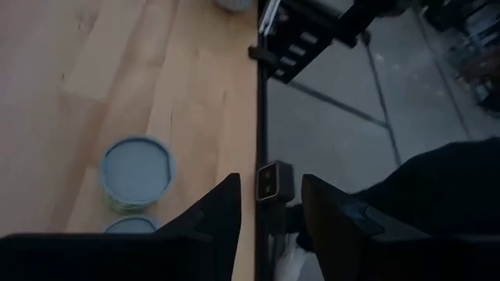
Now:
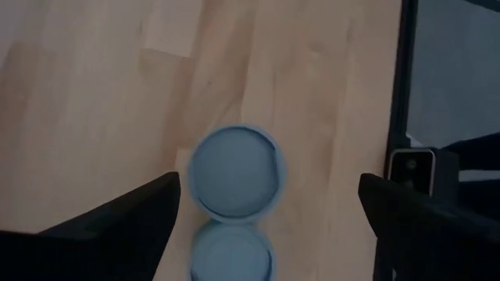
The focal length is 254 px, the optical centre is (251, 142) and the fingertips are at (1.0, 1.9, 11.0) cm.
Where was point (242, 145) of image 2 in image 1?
[144, 151]
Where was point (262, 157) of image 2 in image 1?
[159, 161]
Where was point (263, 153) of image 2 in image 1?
[160, 158]
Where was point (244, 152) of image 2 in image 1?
[145, 157]
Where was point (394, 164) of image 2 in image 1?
[260, 177]
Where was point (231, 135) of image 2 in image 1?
[136, 144]
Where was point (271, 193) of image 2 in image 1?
[165, 185]
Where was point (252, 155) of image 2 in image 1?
[151, 159]
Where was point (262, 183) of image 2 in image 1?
[159, 178]
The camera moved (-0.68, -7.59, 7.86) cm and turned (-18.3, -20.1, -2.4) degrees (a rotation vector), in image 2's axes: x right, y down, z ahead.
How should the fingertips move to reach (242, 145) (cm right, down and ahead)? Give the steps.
Same point in image 1: (144, 151)
Lens distortion: small
Without the rotation = (144, 151) rotated by (18.3, 20.1, 2.4) degrees = (239, 67)
Parallax in y = 67 - 145 = -78 px
Pixels from centre = 67 - 142 = -75 px
Depth = (focal length * move down - pixels from centre * move ahead) / parallax = (254 * (-7.59) - (-75) * 7.86) / (-78) = (-1927.86 - (-589.5)) / (-78) = -1338.36 / (-78) = 17.2 cm
Right of the camera = (x - centre x) * depth / focal length = (242 - 251) * 17.2 / 254 = -0.6 cm
Down from the camera = (y - centre y) * depth / focal length = (145 - 142) * 17.2 / 254 = 0.2 cm
From the fingertips = (right, down, depth) - fingertips = (-0.6, 0.2, 17.2) - (1.0, 1.9, 11.0) = (-1.6, -1.7, 6.2) cm
Between the fingers? no
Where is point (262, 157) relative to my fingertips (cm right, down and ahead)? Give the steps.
Same point in image 1: (159, 161)
Lens distortion: small
Without the rotation = (159, 161) rotated by (18.3, 20.1, 2.4) degrees = (252, 77)
Parallax in y = 77 - 157 = -80 px
Pixels from centre = 77 - 142 = -65 px
Depth = (focal length * move down - pixels from centre * move ahead) / parallax = (254 * (-7.59) - (-65) * 7.86) / (-80) = (-1927.86 - (-510.9)) / (-80) = -1416.96 / (-80) = 17.7 cm
Right of the camera = (x - centre x) * depth / focal length = (262 - 251) * 17.7 / 254 = 0.8 cm
Down from the camera = (y - centre y) * depth / focal length = (157 - 142) * 17.7 / 254 = 1.0 cm
From the fingertips = (right, down, depth) - fingertips = (0.8, 1.0, 17.7) - (1.0, 1.9, 11.0) = (-0.2, -0.9, 6.7) cm
Between the fingers? no
